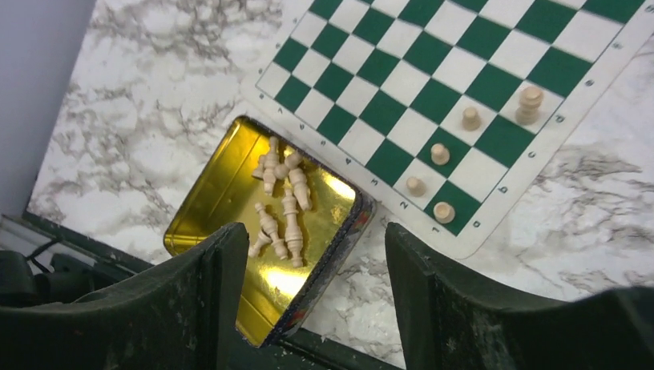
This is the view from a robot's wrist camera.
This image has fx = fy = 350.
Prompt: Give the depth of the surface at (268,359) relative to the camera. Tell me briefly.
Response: Along the camera's viewing axis, the surface at (268,359) is 360 millimetres out.

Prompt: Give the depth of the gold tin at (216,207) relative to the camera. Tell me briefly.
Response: Along the camera's viewing axis, the gold tin at (216,207) is 414 millimetres out.

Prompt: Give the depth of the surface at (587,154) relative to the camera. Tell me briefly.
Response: Along the camera's viewing axis, the surface at (587,154) is 280 millimetres out.

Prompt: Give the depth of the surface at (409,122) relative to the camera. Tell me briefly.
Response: Along the camera's viewing axis, the surface at (409,122) is 345 millimetres out.

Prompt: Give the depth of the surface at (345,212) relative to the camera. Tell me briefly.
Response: Along the camera's viewing axis, the surface at (345,212) is 351 millimetres out.

